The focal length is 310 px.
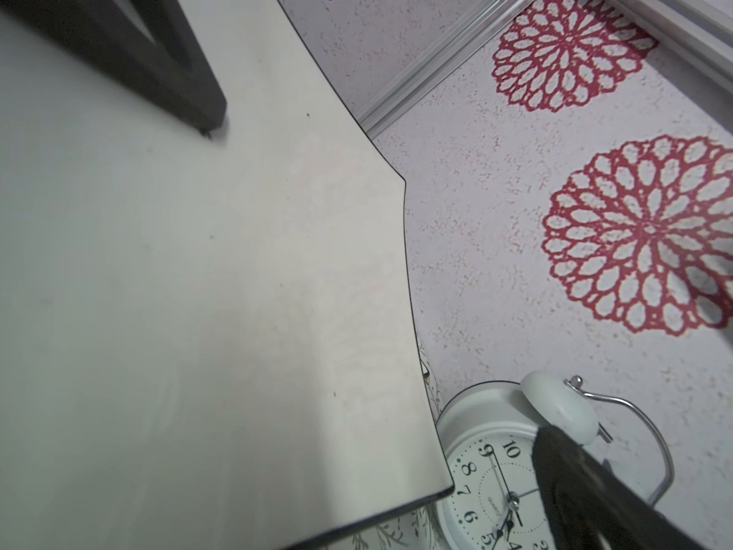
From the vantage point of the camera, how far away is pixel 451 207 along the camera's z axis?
45.0 centimetres

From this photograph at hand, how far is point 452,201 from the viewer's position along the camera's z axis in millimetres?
451

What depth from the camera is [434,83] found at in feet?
1.691

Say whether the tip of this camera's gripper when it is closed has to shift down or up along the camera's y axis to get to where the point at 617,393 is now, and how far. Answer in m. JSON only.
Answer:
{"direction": "down", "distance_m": 0.064}

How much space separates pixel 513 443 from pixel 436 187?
35.9 cm

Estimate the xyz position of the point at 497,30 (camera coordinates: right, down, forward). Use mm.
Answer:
(208, -362, 468)

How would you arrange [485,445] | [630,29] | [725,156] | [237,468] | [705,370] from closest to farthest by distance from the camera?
1. [237,468]
2. [485,445]
3. [705,370]
4. [725,156]
5. [630,29]

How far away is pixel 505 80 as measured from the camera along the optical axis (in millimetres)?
445

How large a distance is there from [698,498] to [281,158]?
41.7cm

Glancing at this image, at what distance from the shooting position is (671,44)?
0.322 metres

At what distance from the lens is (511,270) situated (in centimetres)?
38.2

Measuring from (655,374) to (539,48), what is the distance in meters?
0.424

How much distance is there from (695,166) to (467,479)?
0.375 m

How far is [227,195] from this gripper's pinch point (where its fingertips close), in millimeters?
90

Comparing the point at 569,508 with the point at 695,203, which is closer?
the point at 569,508

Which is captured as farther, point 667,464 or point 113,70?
point 667,464

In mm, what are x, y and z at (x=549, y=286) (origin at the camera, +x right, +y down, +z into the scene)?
(220, 12, 354)

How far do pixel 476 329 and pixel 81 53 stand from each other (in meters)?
0.397

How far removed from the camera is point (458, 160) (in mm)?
460

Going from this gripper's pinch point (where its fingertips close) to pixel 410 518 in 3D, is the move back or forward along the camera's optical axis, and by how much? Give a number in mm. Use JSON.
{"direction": "forward", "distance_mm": 114}

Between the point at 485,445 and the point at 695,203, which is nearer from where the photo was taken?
the point at 485,445

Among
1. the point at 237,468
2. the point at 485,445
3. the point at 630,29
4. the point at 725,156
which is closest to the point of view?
the point at 237,468

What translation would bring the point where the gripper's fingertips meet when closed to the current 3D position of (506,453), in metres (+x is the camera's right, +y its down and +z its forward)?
(0.086, 0.061, 0.104)

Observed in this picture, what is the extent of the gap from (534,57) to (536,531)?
52.6 cm

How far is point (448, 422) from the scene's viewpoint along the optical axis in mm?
231

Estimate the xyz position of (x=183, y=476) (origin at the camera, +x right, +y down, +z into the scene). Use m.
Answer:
(-0.043, 0.045, 0.077)

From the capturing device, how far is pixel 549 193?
1.233ft
